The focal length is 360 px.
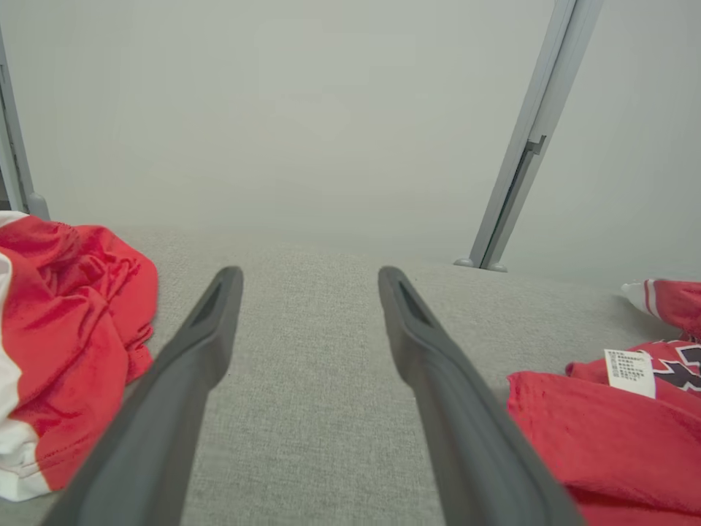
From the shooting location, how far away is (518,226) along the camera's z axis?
0.736m

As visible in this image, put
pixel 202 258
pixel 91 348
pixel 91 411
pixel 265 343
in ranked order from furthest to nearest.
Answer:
pixel 202 258
pixel 265 343
pixel 91 348
pixel 91 411

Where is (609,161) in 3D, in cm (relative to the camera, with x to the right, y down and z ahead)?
(46.8, -18.5, 66.7)

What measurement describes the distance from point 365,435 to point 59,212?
878 mm

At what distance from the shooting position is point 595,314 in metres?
0.395

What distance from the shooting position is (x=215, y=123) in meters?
0.651

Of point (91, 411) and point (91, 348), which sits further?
point (91, 348)

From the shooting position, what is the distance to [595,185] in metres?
0.689

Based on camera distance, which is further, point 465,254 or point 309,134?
point 465,254

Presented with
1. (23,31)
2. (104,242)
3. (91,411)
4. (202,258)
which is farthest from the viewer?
(23,31)

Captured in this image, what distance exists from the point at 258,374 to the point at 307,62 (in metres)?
0.551

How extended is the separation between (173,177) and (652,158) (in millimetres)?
905

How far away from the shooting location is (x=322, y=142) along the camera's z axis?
26.20 inches

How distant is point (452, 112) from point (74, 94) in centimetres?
71.1

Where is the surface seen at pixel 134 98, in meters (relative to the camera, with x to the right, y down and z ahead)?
(-0.405, -0.311, 0.629)

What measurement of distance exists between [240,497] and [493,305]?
0.963 feet

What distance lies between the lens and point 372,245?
765 mm

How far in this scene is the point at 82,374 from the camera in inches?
7.85

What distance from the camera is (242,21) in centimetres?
56.9

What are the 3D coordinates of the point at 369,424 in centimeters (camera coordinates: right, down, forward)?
(1.2, 10.1, 22.8)

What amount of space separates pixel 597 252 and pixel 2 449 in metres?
0.904

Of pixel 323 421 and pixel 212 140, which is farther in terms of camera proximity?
pixel 212 140

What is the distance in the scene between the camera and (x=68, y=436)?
0.173 m
